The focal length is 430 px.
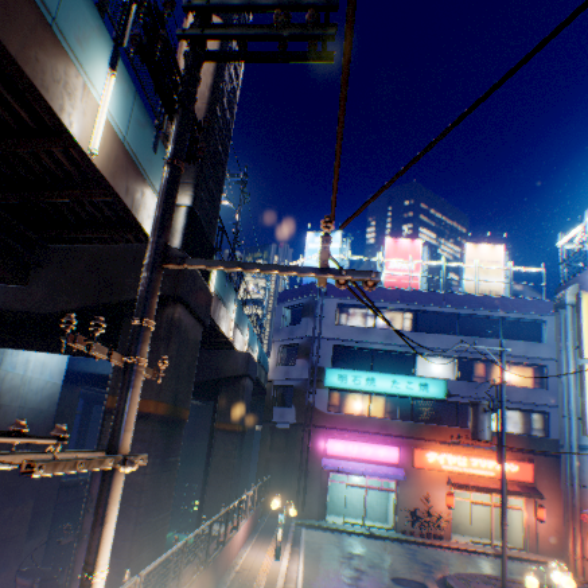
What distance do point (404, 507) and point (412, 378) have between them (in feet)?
26.6

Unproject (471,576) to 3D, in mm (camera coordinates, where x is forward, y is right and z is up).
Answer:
(17672, 7401, -11923)

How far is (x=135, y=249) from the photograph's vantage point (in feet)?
38.4

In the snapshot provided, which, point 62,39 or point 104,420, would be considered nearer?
point 62,39

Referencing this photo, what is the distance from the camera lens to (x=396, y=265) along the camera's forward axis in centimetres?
3349

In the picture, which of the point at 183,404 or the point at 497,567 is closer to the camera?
the point at 183,404

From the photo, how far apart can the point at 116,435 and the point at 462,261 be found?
3455cm

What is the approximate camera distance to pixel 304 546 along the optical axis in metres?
19.4

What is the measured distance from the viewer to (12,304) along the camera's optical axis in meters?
11.3

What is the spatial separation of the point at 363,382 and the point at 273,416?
6787 mm

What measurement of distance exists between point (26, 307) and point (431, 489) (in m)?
25.2

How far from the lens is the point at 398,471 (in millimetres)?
26734

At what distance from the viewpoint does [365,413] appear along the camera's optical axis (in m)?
28.7

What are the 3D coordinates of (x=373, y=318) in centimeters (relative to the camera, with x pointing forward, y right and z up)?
(3095, 548, -190)

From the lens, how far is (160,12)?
4476 millimetres

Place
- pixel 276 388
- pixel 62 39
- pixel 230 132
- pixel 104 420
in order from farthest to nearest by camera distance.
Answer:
pixel 276 388 > pixel 230 132 > pixel 104 420 > pixel 62 39

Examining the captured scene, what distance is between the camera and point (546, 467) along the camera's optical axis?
26744mm

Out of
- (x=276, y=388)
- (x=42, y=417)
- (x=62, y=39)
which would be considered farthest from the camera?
(x=276, y=388)

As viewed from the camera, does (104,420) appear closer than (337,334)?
Yes

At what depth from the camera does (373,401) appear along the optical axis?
2897 cm

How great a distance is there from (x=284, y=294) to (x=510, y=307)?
15578 mm

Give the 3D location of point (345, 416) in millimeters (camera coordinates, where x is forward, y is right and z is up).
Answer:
(28080, 3287, -8205)

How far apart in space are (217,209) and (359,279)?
39.6 ft
